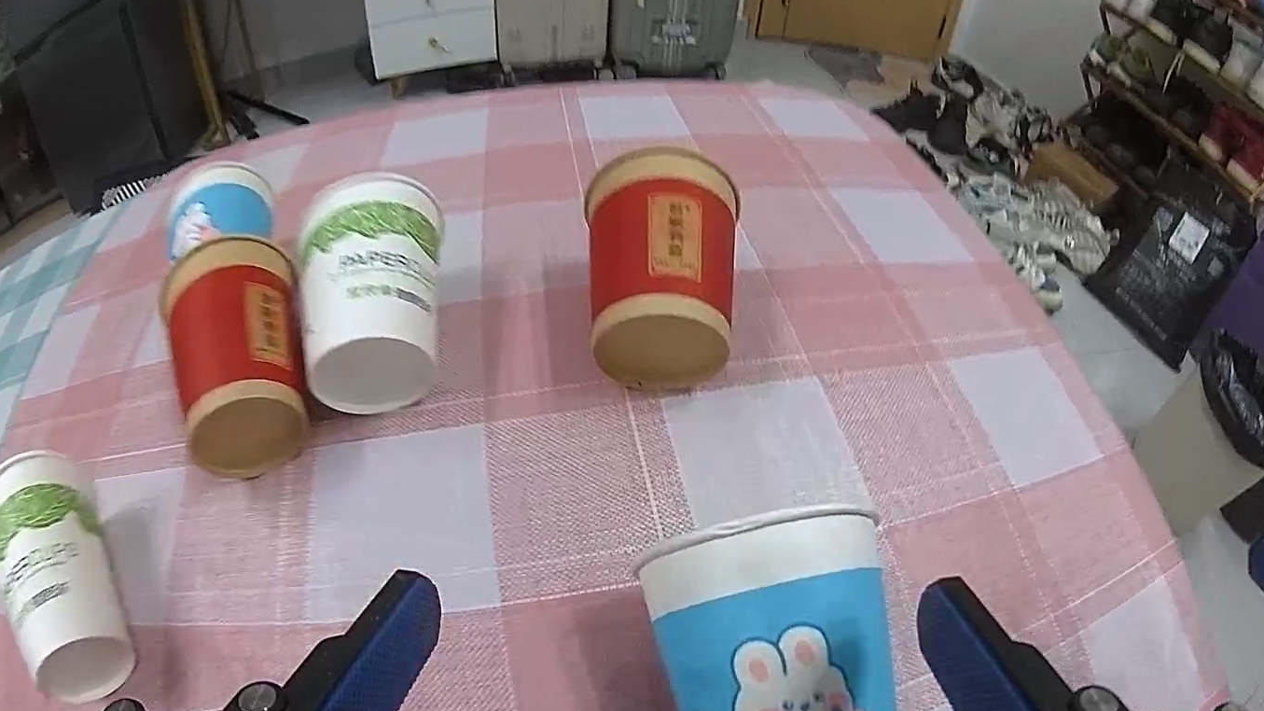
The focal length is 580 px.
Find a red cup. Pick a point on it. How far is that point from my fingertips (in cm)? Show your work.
Where the fingertips would meet: pixel (676, 563), depth ~ 13.1 cm
Red cup: pixel (659, 273), depth ~ 20.2 cm
Ahead = object depth - fingertip depth = 20.2 - 13.1 = 7.1 cm
Right of the fingertips ~ -0.6 cm
Down from the fingertips ~ -8.5 cm
Distance = sqrt(ahead**2 + right**2 + down**2) = sqrt(7.1**2 + (-0.6)**2 + (-8.5)**2) = 11.1 cm
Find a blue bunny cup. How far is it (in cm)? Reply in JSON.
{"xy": [775, 665], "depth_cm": 12.2}
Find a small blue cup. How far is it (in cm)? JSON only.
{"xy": [217, 208], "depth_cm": 20.7}
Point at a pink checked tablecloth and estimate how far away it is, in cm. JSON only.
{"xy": [525, 498], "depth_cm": 20.6}
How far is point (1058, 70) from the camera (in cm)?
151.8
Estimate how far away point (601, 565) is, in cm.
19.5
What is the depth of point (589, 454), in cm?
22.0
